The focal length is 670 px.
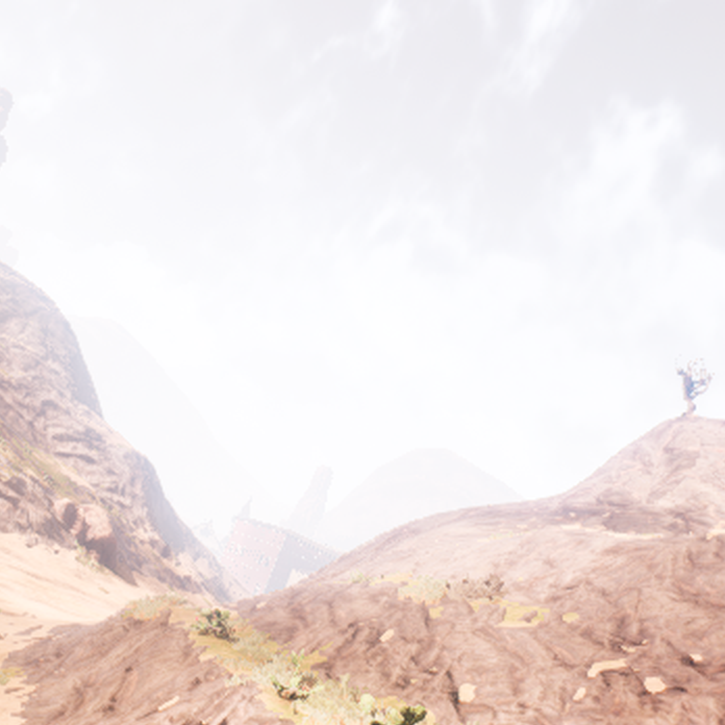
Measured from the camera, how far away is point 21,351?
62.9 meters

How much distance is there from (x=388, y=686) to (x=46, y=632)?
9.00 meters

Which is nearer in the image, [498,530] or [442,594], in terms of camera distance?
[442,594]

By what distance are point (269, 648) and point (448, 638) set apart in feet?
10.3

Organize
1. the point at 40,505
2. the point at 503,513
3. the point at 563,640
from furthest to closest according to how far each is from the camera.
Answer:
the point at 40,505, the point at 503,513, the point at 563,640

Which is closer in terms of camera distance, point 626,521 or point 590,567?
point 590,567

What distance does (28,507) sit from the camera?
3556cm

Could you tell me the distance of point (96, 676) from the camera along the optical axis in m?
11.3

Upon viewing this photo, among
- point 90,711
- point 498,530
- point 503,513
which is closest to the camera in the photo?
point 90,711

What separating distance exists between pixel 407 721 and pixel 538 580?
360 inches

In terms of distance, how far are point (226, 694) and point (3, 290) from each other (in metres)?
73.3

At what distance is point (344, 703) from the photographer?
933 cm

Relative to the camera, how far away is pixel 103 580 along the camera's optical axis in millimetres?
37582

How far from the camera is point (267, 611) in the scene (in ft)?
49.7

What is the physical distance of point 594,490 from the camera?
38.8 metres

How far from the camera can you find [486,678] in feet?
35.6

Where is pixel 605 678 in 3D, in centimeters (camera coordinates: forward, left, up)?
(1061, -331, -441)

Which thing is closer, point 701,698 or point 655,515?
point 701,698

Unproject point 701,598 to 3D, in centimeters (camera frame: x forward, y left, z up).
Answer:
(1281, -559, -392)

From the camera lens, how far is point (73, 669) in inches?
469

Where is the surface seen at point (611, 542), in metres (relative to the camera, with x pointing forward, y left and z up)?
(17.01, -5.57, -4.06)

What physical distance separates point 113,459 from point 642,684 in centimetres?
6028

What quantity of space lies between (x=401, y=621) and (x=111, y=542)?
3377 cm
